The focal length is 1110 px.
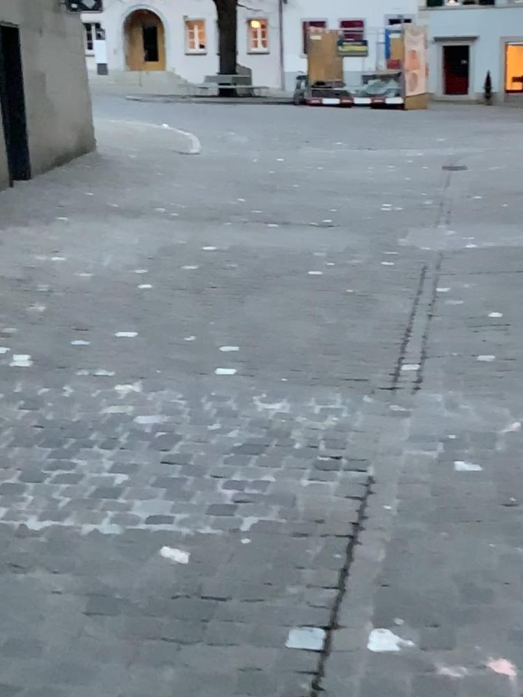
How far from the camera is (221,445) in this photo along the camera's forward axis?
13.4ft

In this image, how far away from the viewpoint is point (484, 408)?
4384 millimetres

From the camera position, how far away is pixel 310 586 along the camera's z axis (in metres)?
2.98

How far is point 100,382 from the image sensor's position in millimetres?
4898

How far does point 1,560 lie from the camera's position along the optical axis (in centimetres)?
318

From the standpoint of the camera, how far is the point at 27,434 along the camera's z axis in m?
4.24

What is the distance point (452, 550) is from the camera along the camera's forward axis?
314 cm

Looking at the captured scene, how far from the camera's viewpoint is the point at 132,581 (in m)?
3.04
